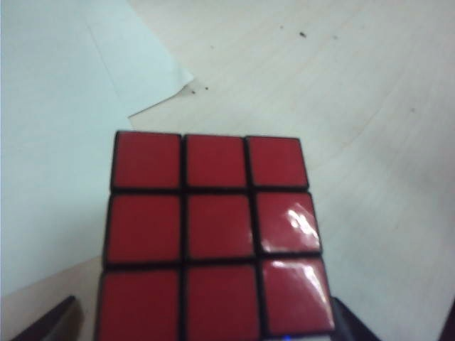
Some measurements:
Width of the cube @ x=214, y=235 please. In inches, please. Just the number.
0.7

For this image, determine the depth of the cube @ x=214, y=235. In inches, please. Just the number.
3.3

